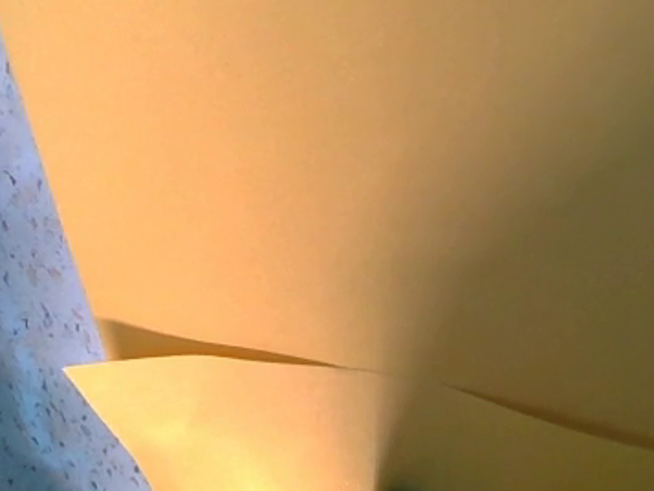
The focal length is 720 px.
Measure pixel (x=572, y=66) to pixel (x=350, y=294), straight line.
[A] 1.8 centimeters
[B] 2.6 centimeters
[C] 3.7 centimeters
[C]

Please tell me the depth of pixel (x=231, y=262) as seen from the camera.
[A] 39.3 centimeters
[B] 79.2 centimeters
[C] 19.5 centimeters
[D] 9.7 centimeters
[D]

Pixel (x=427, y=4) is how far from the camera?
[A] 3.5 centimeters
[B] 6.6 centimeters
[B]

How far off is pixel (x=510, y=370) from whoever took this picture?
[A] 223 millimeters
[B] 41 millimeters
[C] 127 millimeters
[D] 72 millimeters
[D]

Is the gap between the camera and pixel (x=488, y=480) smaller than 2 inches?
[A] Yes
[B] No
[B]

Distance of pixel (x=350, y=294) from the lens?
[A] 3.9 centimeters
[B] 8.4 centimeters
[B]

